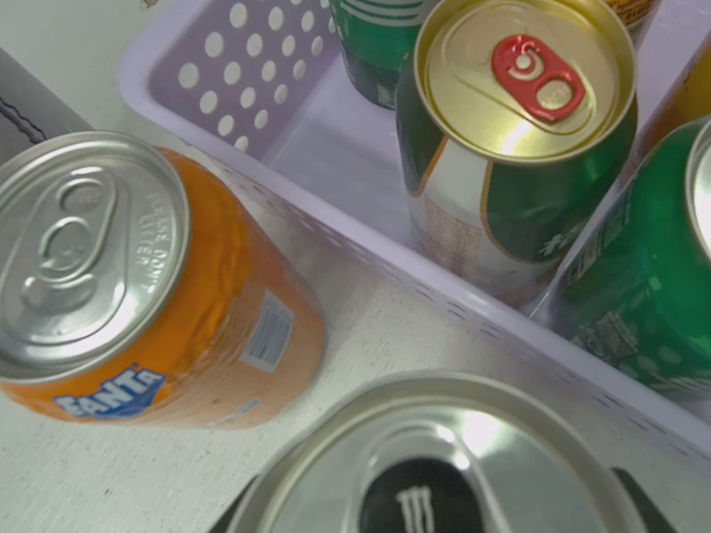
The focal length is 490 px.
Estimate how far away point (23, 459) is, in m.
0.195
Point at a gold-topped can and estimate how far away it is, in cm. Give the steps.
Location: (520, 68)
Opposite edges: (408, 65), (610, 184)
Apparent size = sqrt((610 - 408)^2 + (184 - 65)^2) = 234 px
Real size: about 5.8 cm
Distance from the camera = focal length * real size / apparent size = 490 * 5.8 / 234 = 12.1 cm
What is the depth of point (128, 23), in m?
0.273
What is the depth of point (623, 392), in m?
0.124
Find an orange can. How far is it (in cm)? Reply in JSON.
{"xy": [115, 281], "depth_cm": 10.5}
